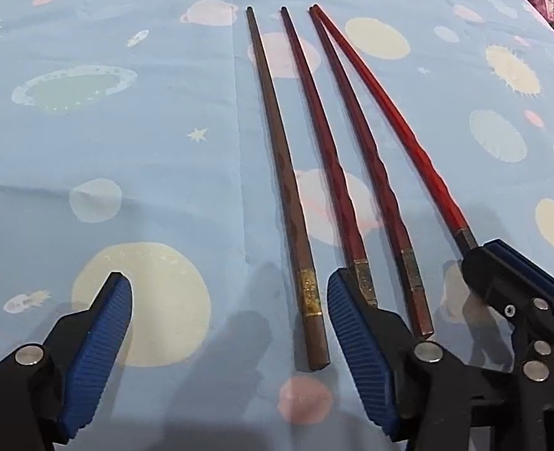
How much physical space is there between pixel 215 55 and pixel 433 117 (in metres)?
0.14

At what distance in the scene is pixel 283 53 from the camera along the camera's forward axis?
23.1 centimetres

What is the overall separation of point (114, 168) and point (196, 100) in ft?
0.20

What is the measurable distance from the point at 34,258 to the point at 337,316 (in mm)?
121

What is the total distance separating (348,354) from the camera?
0.11 meters

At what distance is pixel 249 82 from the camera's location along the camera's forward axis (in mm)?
211

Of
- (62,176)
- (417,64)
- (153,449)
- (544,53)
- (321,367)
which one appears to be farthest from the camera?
(544,53)

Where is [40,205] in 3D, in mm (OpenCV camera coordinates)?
(-105, -7, 152)

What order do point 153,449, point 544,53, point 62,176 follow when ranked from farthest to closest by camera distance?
point 544,53 → point 62,176 → point 153,449

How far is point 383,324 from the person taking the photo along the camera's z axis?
96mm

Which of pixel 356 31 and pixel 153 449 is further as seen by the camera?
pixel 356 31

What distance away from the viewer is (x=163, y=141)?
0.18m

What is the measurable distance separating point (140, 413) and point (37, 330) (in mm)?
50

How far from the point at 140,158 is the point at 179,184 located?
0.078 feet

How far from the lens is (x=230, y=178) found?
0.18 m

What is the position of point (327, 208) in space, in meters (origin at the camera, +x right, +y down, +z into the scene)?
(0.023, -0.007, 0.177)

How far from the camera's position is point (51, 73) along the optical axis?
19.2 centimetres

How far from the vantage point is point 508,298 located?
0.14 meters

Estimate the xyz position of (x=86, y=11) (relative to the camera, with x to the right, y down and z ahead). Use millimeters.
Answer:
(-135, -153, 228)

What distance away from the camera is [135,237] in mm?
154

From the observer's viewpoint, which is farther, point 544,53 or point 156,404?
point 544,53

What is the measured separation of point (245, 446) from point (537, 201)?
0.21 meters
